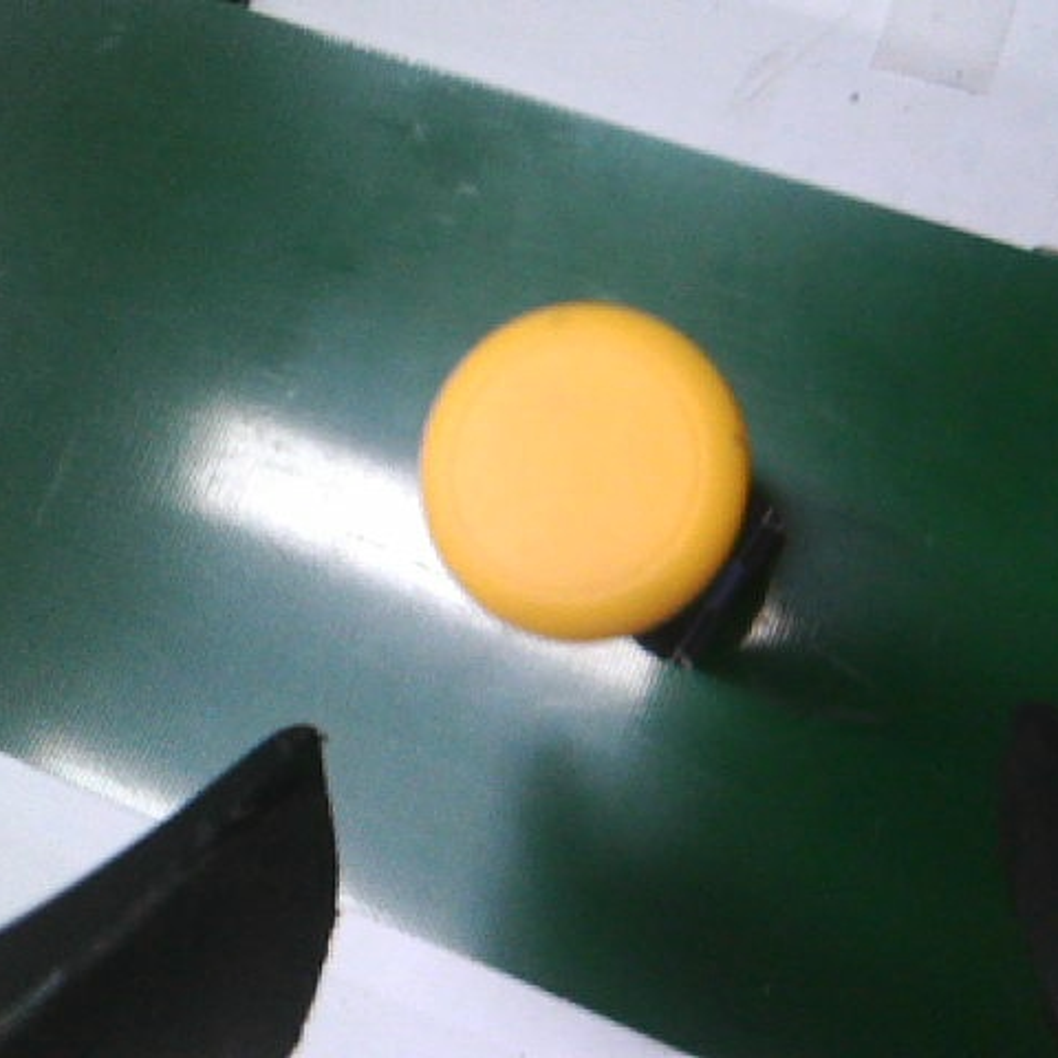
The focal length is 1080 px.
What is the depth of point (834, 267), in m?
0.20
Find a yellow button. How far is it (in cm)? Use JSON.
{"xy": [587, 463], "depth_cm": 11.3}
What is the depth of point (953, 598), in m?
0.19
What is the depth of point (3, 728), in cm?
20.2
